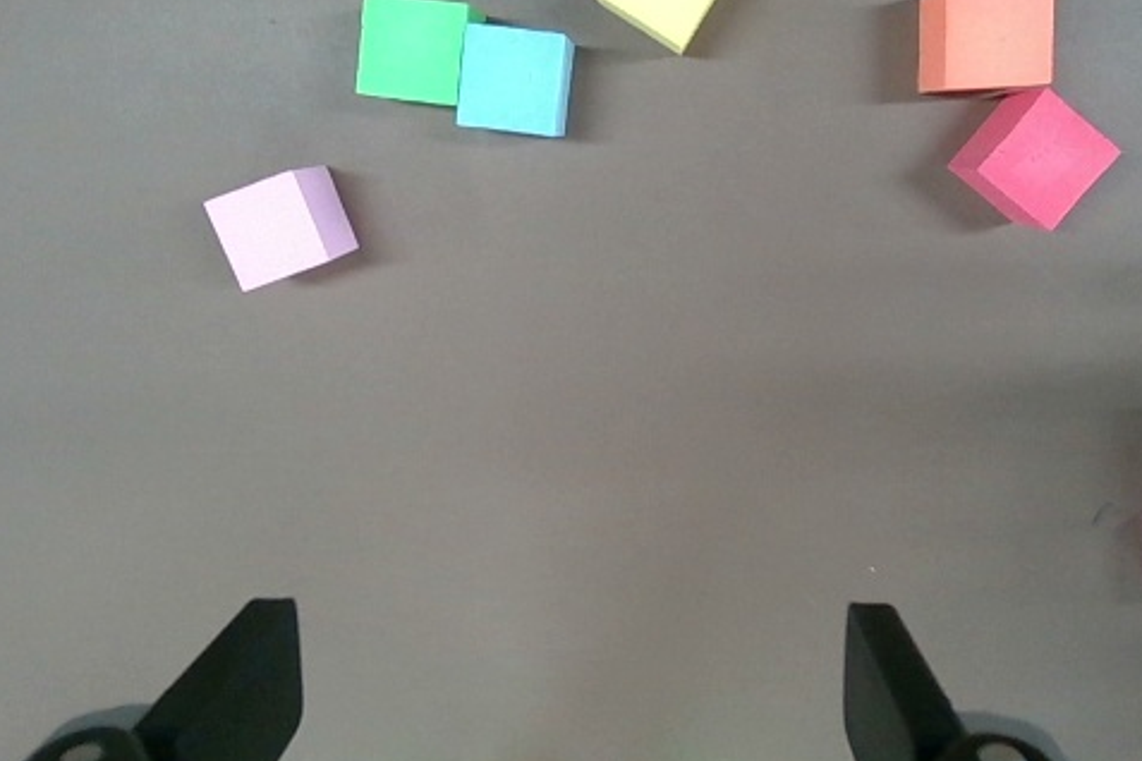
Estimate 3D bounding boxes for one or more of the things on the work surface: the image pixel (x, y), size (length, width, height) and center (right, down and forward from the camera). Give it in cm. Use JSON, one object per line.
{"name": "pink cube", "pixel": [288, 223], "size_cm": [6.9, 6.0, 6.1], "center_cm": [-17.9, -10.1, 60.4]}

